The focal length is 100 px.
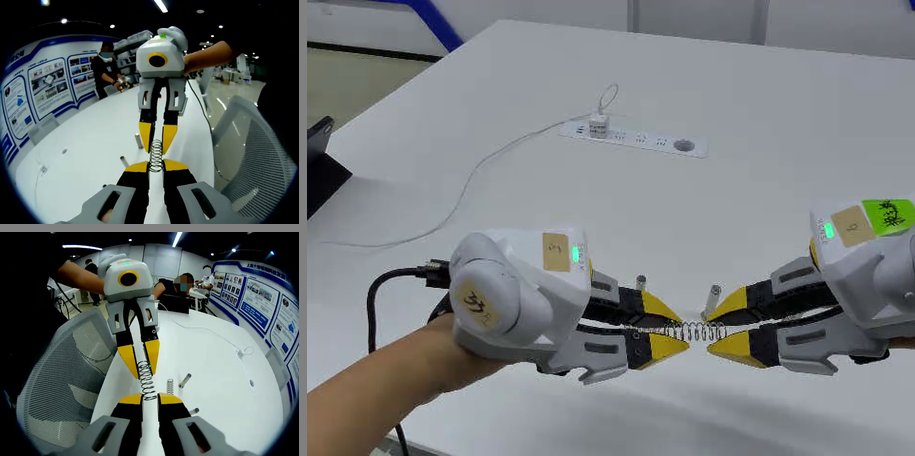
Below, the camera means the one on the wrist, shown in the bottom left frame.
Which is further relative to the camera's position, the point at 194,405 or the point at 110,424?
the point at 194,405

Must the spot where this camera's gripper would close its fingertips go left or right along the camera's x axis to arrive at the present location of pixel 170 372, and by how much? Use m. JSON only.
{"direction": "right", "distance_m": 0.054}

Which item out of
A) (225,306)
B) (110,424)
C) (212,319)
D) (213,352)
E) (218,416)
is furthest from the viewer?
(225,306)

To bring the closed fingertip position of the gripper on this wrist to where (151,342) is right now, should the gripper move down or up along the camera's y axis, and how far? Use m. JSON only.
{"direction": "up", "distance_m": 0.068}

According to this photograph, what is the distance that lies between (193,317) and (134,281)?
2.009 feet

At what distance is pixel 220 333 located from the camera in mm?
515

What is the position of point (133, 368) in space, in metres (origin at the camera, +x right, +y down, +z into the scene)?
(-0.023, 0.028, 0.125)

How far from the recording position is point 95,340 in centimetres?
26.9

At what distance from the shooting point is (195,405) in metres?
0.208

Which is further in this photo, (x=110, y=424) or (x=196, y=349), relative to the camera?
(x=196, y=349)

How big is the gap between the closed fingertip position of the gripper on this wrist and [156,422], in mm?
119

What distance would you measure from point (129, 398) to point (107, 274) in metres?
0.151

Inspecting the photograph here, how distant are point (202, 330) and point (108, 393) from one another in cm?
52.8

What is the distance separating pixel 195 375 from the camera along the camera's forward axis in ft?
0.912

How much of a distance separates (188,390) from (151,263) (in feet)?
15.604

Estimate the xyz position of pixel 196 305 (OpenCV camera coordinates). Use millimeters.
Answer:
(1013, -943, 1898)

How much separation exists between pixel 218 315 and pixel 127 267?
3924 mm

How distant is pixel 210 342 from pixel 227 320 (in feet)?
9.823

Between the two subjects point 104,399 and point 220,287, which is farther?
point 220,287

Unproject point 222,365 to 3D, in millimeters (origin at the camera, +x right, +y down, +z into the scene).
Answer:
(292, 73, 318)

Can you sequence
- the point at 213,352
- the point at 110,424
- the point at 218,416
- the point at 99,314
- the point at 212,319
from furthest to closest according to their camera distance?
the point at 212,319, the point at 213,352, the point at 99,314, the point at 218,416, the point at 110,424

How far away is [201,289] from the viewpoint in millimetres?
2070

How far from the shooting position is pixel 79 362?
21.5cm

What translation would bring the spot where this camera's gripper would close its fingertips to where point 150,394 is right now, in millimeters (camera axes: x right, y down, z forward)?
(-7, 57, 100)

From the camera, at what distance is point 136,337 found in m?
0.385

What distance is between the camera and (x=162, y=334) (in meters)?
0.422

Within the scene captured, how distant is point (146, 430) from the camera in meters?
0.158
